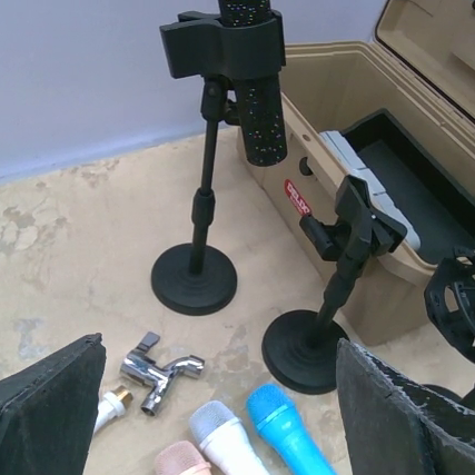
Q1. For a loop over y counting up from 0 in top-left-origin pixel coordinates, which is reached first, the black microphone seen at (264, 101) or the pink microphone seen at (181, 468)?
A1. the black microphone

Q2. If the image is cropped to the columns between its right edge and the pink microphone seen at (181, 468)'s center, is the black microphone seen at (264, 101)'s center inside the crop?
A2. yes

